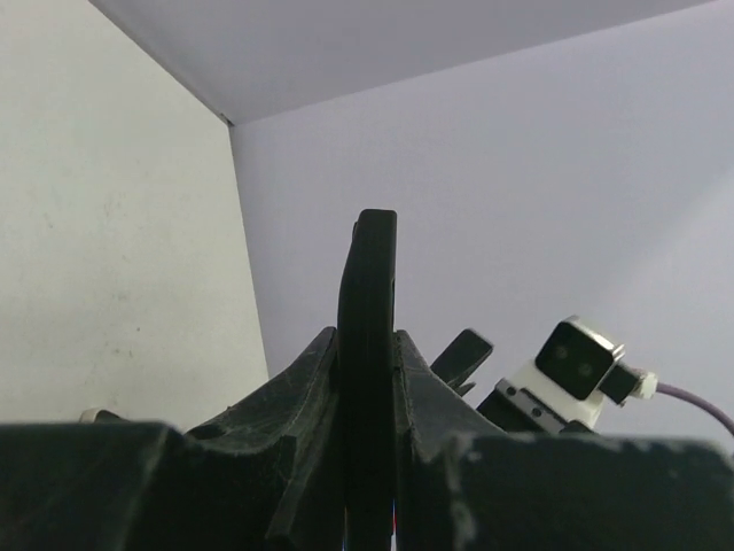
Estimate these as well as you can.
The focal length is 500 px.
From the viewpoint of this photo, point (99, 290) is 46.2 centimetres away.
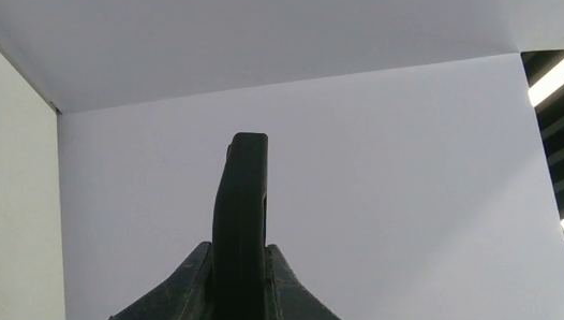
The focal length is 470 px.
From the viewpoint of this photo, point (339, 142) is 91.6 centimetres away.
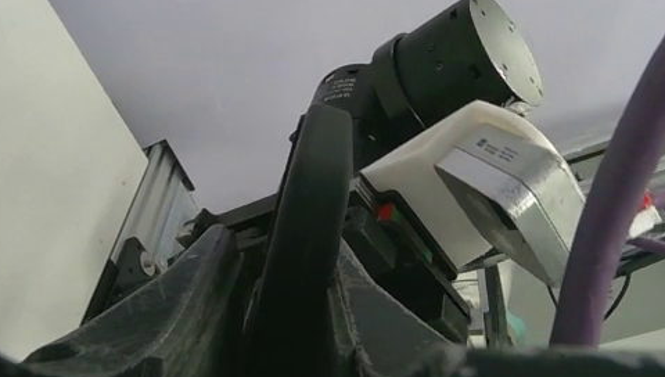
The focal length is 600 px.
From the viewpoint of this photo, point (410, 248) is 21.2 centimetres away.
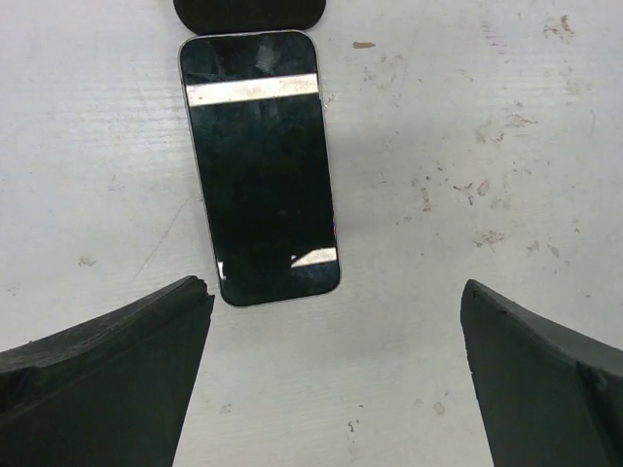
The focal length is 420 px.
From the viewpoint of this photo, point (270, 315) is 25.9 centimetres away.
